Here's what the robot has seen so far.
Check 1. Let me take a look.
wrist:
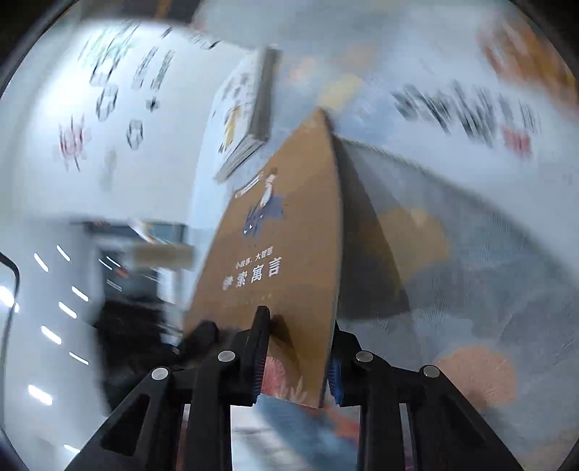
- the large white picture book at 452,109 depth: 3.4 inches
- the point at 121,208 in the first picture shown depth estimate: 45.9 inches
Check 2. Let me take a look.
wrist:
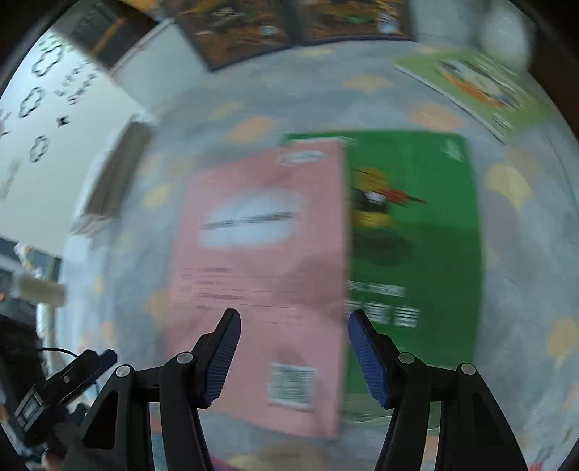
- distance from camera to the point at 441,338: 4.3 inches
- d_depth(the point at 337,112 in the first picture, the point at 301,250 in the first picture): 1.2 inches
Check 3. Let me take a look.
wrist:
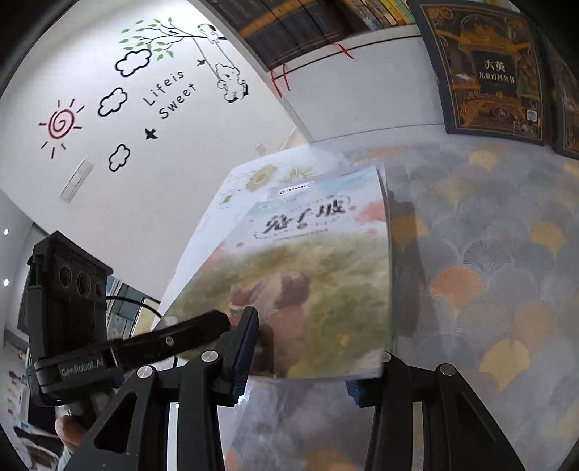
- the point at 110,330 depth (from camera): 40.7 inches
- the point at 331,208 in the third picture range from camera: 7.5 inches
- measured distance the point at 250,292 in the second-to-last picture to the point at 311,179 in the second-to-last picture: 3.8 inches
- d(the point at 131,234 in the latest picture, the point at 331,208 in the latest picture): 51.0 inches
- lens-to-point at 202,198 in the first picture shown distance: 19.7 inches
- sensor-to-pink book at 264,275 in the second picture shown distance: 6.3 inches
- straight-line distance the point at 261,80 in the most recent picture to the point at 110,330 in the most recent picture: 93.9 inches
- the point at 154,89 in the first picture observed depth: 41.1 inches
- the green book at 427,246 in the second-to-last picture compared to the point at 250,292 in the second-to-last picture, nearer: the green book at 427,246 in the second-to-last picture
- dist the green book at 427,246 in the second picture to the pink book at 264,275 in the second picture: 4.5 inches
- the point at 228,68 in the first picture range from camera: 50.9 inches
